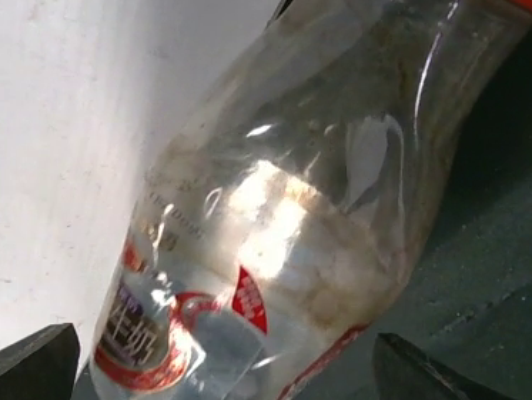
**Are my finger tips less than 8 centimetres off from the red-capped labelled bottle near (273,215)?**
yes

